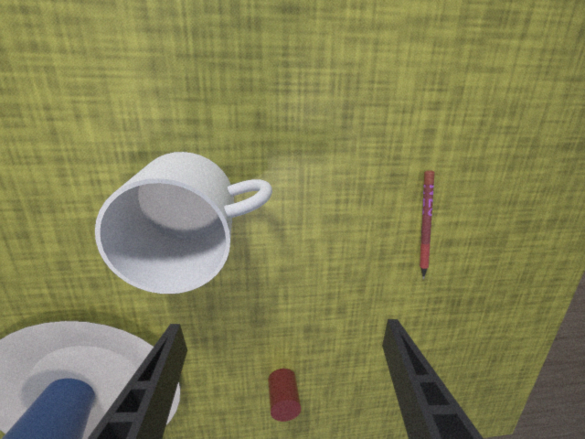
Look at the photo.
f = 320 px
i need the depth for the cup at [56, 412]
The cup at [56, 412] lies at roughly 31.4 centimeters from the camera.
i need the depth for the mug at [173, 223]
The mug at [173, 223] lies at roughly 30.2 centimeters from the camera.
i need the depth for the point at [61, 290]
The point at [61, 290] lies at roughly 31.7 centimeters from the camera.
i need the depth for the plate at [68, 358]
The plate at [68, 358] lies at roughly 34.6 centimeters from the camera.
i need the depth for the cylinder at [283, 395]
The cylinder at [283, 395] lies at roughly 36.6 centimeters from the camera.
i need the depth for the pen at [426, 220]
The pen at [426, 220] lies at roughly 33.5 centimeters from the camera.
